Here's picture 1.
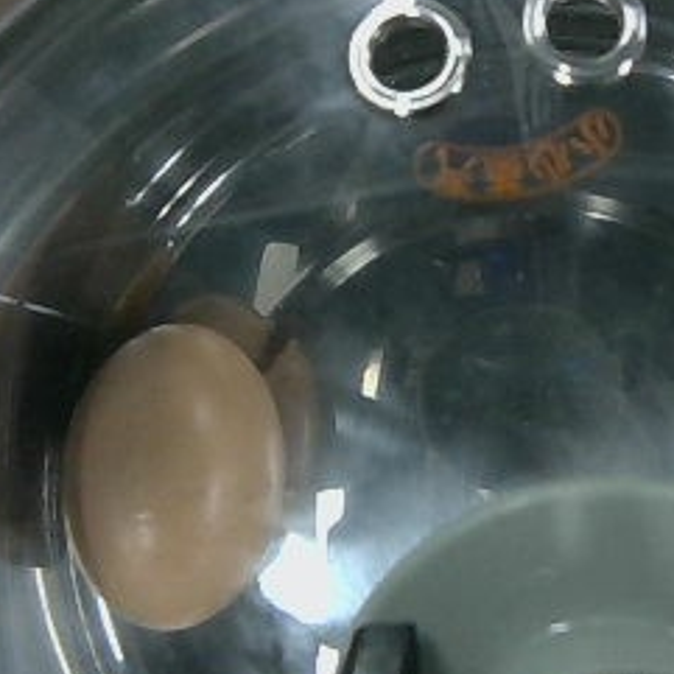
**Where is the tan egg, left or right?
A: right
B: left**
B: left

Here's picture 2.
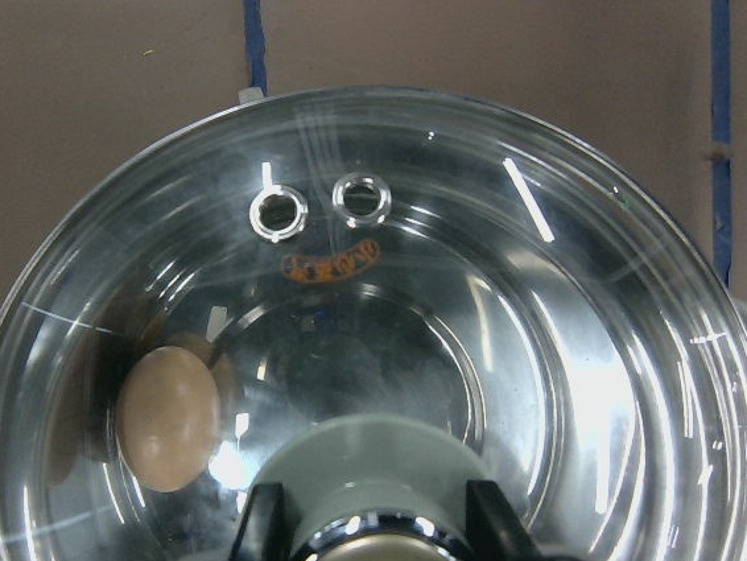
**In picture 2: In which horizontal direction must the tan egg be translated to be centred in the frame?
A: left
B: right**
B: right

